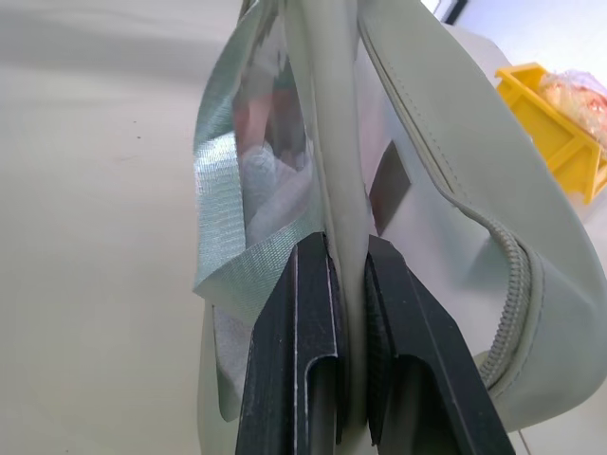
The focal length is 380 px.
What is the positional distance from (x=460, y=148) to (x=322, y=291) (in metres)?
0.07

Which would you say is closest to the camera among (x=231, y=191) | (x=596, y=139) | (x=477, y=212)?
(x=477, y=212)

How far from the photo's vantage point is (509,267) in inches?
3.21

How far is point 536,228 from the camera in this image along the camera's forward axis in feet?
0.30

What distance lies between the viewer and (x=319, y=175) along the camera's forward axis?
0.08 metres

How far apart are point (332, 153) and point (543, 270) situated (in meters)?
0.05

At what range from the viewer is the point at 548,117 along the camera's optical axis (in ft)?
1.30

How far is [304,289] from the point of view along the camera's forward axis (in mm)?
66

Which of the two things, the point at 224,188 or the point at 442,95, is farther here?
the point at 224,188

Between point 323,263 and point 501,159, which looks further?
point 501,159

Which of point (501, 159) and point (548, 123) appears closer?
point (501, 159)

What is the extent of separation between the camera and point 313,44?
96 mm

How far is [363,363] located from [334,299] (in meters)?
0.01

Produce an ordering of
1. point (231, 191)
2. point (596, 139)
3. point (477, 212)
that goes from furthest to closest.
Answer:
1. point (596, 139)
2. point (231, 191)
3. point (477, 212)

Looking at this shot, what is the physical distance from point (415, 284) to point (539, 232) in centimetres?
4.4

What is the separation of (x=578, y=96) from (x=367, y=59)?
386 mm

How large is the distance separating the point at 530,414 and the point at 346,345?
0.04 meters

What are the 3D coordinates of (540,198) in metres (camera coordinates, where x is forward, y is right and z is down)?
(0.095, 0.062, -0.007)

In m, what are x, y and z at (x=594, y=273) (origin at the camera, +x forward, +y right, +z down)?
(0.081, 0.065, 0.010)

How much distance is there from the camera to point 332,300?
2.54 inches

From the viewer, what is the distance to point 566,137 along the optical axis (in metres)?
0.40

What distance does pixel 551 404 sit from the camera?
77 mm

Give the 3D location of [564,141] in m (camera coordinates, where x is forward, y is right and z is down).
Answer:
(0.400, 0.289, -0.092)
